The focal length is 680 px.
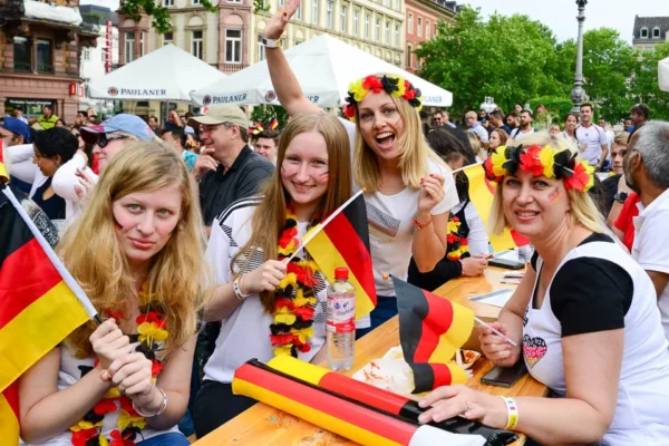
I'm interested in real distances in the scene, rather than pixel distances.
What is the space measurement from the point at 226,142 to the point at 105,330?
11.6 feet

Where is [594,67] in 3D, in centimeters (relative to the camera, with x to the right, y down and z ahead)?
(2863, -1711, 7475)

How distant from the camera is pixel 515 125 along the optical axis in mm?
17297

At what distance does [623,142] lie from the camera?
24.6ft

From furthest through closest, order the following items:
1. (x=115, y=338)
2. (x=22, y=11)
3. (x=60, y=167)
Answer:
1. (x=22, y=11)
2. (x=60, y=167)
3. (x=115, y=338)

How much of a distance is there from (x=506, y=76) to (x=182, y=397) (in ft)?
170

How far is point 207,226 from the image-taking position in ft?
16.6

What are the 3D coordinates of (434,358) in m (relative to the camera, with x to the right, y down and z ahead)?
(0.38, 0.52, 2.59)

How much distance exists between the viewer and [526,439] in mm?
2252

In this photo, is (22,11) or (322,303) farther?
(22,11)

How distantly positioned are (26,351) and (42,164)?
12.3 feet

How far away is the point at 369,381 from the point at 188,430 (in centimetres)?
200

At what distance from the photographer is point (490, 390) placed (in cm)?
261

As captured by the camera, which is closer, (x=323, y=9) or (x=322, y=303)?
(x=322, y=303)

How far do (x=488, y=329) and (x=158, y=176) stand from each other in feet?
4.81

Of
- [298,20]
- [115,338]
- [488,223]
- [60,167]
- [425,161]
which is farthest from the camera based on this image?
[298,20]

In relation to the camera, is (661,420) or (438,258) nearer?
(661,420)

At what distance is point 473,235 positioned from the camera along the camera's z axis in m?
5.03

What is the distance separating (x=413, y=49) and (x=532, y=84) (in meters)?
13.9

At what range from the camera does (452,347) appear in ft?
8.80

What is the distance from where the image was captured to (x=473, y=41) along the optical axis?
167 ft

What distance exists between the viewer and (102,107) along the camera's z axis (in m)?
52.3

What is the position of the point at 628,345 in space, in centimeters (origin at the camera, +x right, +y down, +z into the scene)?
(102, 42, 235)
